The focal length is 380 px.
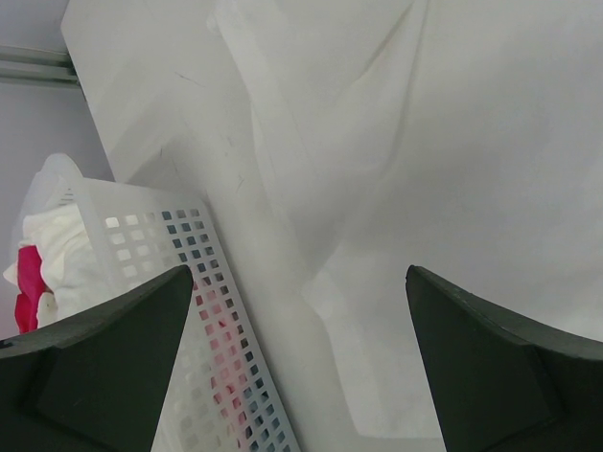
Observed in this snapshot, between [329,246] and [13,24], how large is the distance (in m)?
0.432

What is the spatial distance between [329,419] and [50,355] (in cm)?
24.0

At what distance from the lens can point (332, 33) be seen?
20.7 cm

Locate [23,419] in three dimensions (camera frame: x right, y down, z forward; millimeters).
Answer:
(-46, 32, 62)

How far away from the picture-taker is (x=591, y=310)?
153mm

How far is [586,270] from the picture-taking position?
0.498 ft

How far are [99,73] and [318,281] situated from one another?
1.071ft

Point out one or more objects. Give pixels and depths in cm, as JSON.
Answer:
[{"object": "white plastic basket", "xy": [213, 321], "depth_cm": 25.9}]

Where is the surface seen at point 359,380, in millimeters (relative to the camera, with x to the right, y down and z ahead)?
(38, 100, 242)

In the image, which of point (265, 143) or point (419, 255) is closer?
point (419, 255)

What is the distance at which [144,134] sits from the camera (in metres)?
0.353

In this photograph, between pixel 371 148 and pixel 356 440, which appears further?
pixel 356 440

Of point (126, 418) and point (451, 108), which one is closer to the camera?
point (126, 418)

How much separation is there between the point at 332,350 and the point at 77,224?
0.670 feet

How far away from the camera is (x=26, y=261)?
305 millimetres

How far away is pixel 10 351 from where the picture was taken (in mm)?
67

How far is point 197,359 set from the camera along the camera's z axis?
23.6 cm

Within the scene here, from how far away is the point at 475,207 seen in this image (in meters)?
0.175
